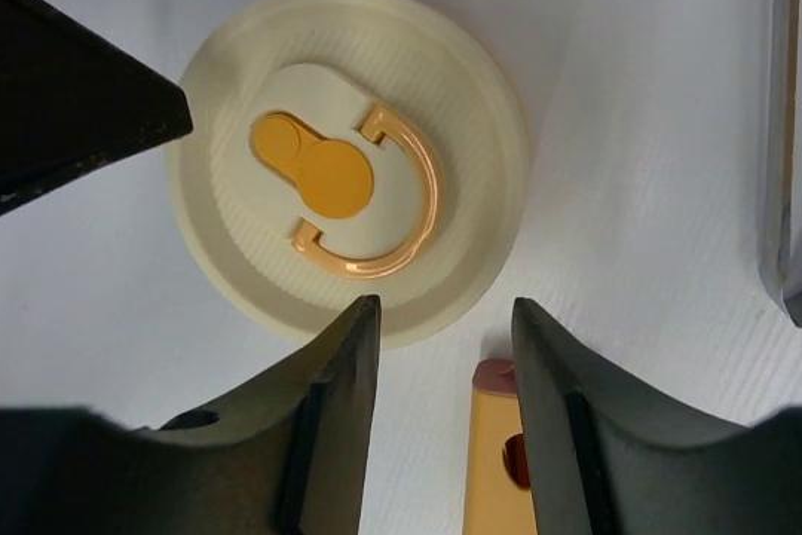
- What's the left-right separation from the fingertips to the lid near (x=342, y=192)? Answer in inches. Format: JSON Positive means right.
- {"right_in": -1.2}
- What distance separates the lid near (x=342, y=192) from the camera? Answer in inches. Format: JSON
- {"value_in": 7.1}
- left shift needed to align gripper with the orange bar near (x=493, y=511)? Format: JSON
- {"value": false}
